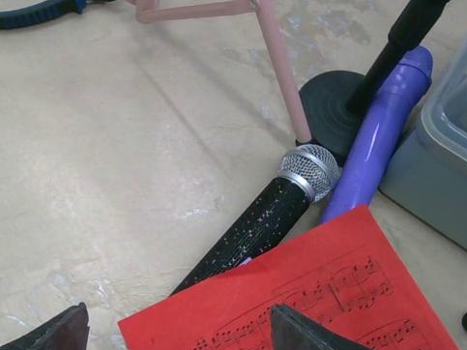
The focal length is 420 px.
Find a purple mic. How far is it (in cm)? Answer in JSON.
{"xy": [407, 84], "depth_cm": 37.5}
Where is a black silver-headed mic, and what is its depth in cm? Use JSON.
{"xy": [305, 181], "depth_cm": 34.9}
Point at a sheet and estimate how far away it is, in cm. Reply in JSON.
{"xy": [199, 342], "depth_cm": 29.6}
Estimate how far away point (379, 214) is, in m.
0.39
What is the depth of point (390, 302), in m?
0.30
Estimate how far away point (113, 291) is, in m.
0.34
